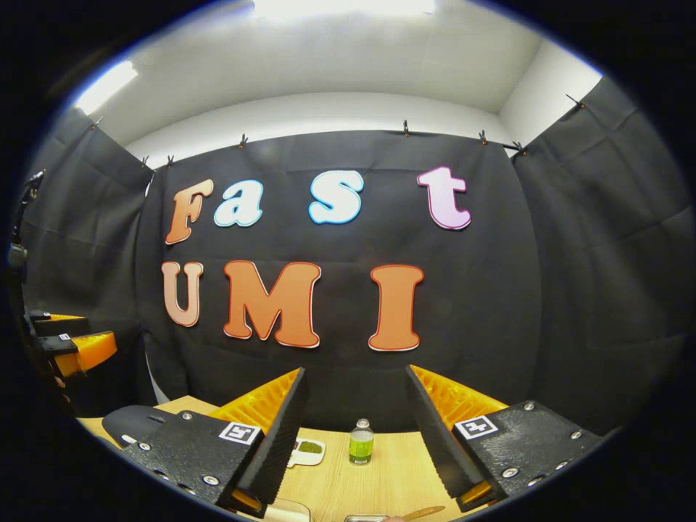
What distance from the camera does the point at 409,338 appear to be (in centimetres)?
69.3

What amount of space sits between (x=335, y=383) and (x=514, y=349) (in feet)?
2.18

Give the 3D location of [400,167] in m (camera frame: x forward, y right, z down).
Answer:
(0.847, 0.210, -0.426)

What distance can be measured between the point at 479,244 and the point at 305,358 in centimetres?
76.3

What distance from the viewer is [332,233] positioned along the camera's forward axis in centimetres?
80.0

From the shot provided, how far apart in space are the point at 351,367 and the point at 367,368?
0.05 meters

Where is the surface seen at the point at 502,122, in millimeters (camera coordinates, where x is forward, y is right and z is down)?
(1908, 1935, -1995)

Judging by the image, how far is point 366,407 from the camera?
65.0 cm

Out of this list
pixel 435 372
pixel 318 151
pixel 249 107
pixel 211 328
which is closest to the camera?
pixel 435 372

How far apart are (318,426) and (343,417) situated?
4.39 inches

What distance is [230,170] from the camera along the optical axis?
36.53 inches

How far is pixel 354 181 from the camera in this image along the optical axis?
0.84 metres

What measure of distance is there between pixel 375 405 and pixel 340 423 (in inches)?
6.25

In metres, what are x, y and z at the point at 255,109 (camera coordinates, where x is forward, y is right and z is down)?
(1.866, -1.016, -1.895)

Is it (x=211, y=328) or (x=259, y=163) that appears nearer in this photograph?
(x=211, y=328)

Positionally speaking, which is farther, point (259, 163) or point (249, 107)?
point (249, 107)

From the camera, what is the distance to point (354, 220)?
2.637 ft

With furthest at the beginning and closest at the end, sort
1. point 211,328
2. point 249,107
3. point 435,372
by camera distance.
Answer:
point 249,107, point 211,328, point 435,372

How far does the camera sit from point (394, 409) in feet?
2.09

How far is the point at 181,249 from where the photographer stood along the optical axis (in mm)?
857

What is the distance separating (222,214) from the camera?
865mm

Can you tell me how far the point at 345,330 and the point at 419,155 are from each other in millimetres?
840

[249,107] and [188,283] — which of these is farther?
[249,107]
